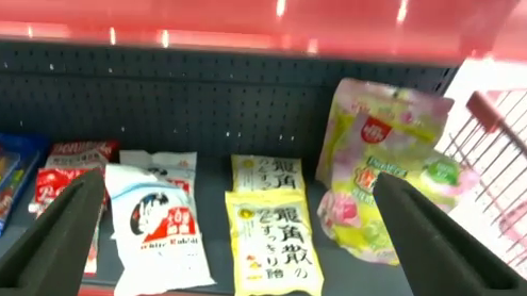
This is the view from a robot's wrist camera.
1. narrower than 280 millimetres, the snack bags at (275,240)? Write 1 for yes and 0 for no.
1
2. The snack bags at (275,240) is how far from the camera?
534 millimetres.
